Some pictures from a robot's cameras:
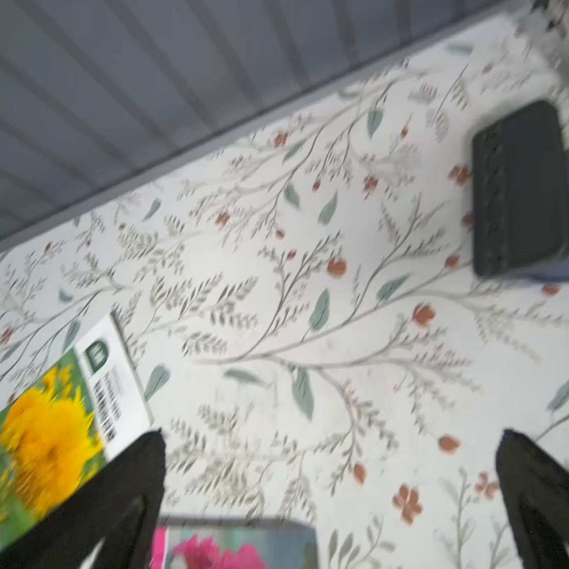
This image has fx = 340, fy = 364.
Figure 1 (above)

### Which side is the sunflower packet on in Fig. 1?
left

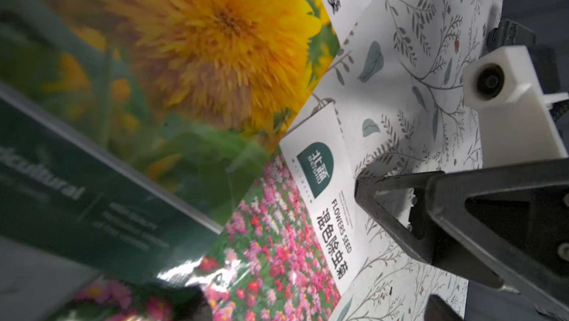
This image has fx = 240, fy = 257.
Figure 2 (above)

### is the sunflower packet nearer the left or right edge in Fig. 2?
left

